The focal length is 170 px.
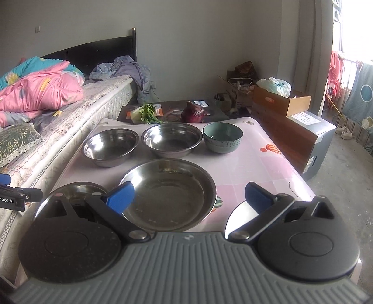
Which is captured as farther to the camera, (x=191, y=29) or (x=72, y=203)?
(x=191, y=29)

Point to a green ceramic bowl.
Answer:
(223, 136)

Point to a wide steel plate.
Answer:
(170,194)

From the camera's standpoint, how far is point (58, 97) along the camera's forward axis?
2.265 ft

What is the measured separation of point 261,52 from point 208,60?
60.7cm

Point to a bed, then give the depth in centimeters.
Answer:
[76,121], 62.8 centimeters

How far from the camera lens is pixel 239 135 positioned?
48.4cm

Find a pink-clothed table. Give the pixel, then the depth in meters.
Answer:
(251,163), 0.445 meters

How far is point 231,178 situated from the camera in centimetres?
40.1

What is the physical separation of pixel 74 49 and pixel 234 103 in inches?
76.76

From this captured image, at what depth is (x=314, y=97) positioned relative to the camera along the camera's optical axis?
117.9 centimetres

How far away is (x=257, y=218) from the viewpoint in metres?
0.066

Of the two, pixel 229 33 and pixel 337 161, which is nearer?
pixel 337 161

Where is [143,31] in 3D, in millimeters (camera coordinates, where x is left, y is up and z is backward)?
(484, 1212, -1579)

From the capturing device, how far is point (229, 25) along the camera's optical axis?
1597 mm

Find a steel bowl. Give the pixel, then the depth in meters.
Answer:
(111, 146), 0.484 meters

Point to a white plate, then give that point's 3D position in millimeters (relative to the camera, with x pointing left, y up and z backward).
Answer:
(240, 214), at (-92, -127, -281)

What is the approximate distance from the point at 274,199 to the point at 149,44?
198.7 cm

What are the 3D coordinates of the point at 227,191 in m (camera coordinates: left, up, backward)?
(-0.086, -0.106, -0.365)

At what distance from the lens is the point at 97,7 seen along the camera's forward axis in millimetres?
1331

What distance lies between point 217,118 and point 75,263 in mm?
828

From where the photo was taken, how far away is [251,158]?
0.466 meters

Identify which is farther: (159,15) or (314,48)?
(159,15)
